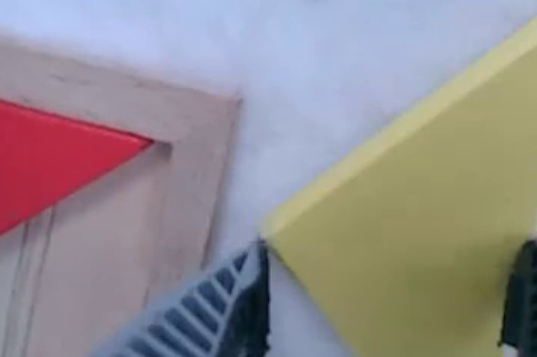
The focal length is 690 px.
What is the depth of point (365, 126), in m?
0.120
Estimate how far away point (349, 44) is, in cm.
11.6
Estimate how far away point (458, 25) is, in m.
0.115
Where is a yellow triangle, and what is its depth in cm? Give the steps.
Location: (402, 240)
Endpoints: (316, 180), (529, 235)
Apparent span = √((529 - 316)² + (235 - 180)²) = 220 px
Physical span ≈ 3.9 cm
Depth = focal length · physical span / apparent span = 690 · 3.9 / 220 = 12.2 cm
